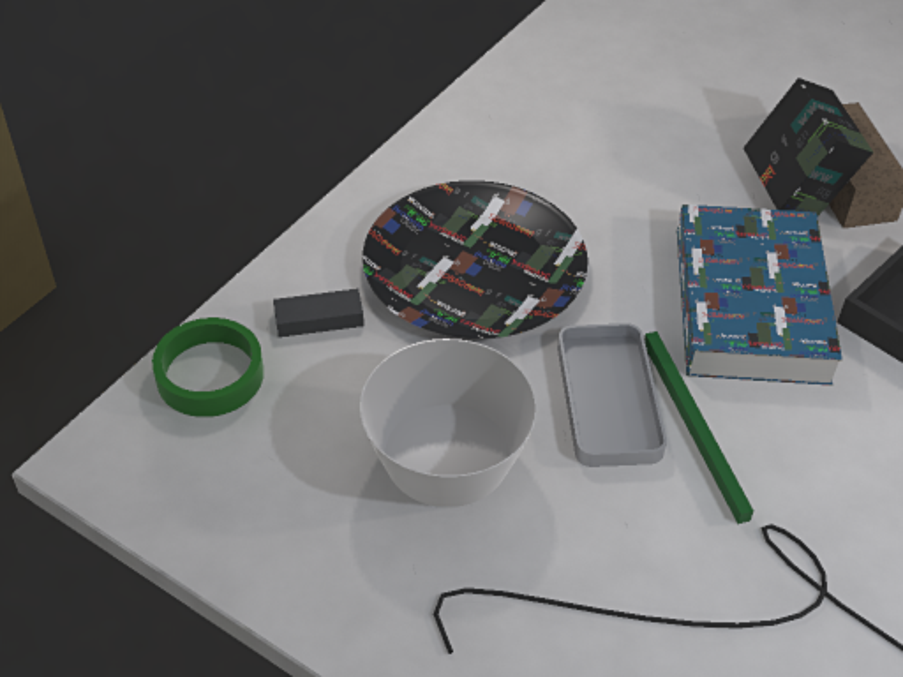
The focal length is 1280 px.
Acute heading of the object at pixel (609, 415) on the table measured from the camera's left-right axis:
86°
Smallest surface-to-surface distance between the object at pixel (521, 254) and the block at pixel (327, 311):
1.1 centimetres
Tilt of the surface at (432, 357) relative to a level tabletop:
76°
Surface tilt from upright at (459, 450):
90°
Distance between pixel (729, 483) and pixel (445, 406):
24.3 centimetres
